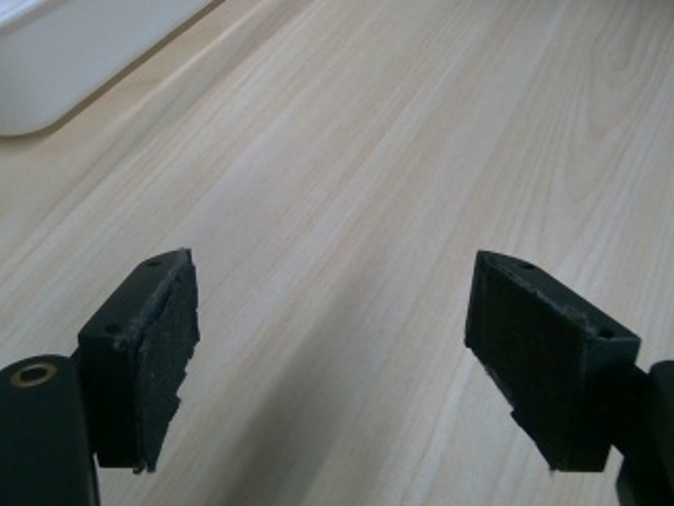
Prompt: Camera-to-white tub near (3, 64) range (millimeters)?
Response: About 123 millimetres from the camera.

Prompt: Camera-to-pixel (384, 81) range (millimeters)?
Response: About 206 millimetres from the camera.

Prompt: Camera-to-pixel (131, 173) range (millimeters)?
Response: About 159 millimetres from the camera.

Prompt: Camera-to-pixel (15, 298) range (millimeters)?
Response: About 132 millimetres from the camera.

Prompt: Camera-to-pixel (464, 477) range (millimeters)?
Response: About 139 millimetres from the camera.

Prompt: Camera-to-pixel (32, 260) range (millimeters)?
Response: About 138 millimetres from the camera.

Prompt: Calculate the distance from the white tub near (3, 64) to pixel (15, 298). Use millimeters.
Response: My estimate is 70 millimetres.

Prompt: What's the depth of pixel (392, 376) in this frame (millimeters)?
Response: Roughly 148 millimetres from the viewpoint.

